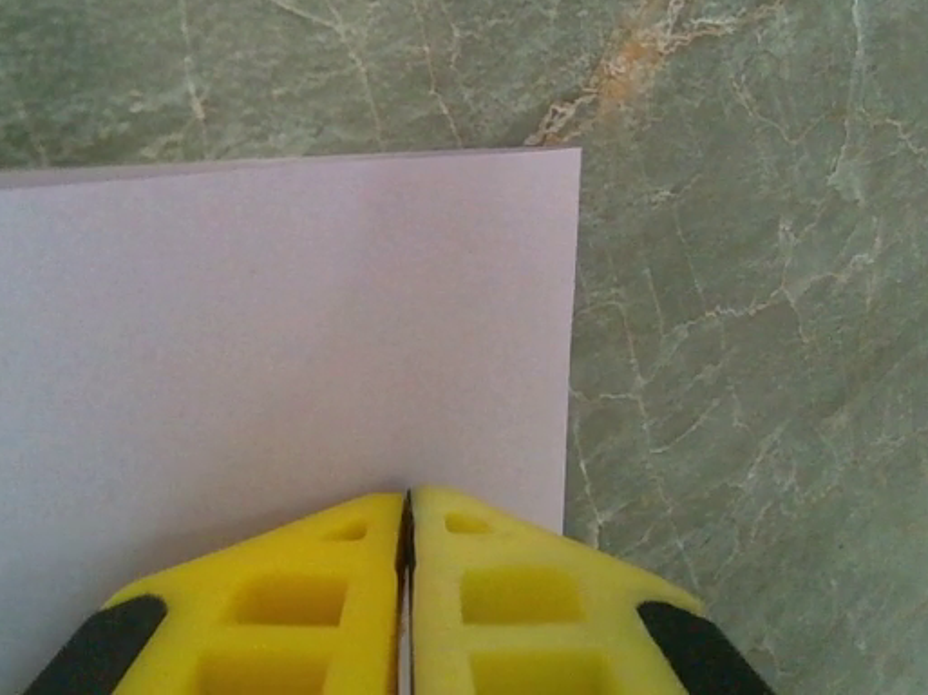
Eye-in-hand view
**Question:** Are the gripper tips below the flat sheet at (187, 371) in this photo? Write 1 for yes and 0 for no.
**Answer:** 1

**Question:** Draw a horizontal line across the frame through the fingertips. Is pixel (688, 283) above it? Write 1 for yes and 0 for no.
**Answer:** 1

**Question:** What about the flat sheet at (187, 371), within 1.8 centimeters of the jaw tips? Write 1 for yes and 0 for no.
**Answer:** 0

